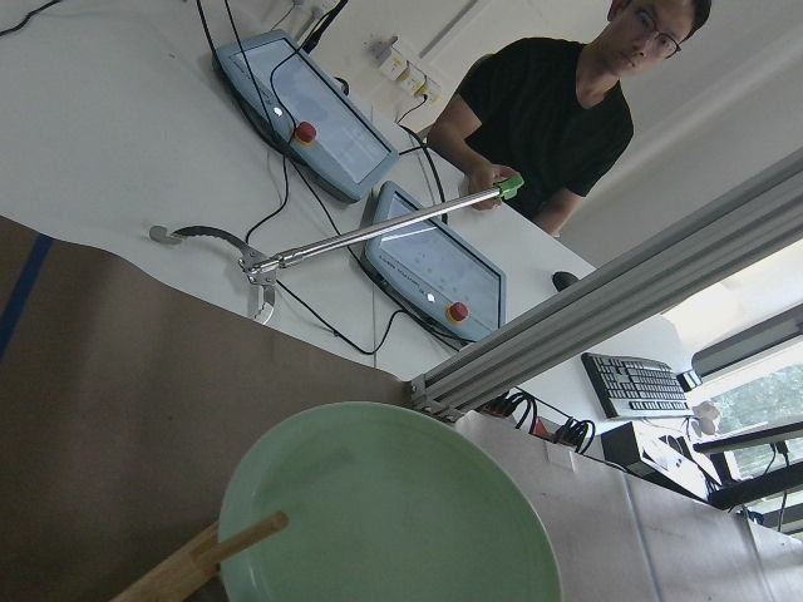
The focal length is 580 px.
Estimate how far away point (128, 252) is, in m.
0.61
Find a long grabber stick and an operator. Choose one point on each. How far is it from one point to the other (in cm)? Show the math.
Long grabber stick: at (377, 232), depth ≈ 85.2 cm
Operator: at (552, 113), depth ≈ 149.9 cm
Gap across the image ≈ 57.3 cm
Depth gap = 149.9 − 85.2 = 64.7 cm
Distance = √(gap across the image² + depth gap²) = √(57.3² + 64.7²) = 86.4 cm
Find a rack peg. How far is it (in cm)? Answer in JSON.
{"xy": [207, 559], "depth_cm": 31.4}
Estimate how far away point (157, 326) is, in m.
0.47
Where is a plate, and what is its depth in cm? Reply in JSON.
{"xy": [388, 514], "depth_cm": 37.5}
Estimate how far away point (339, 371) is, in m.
0.58
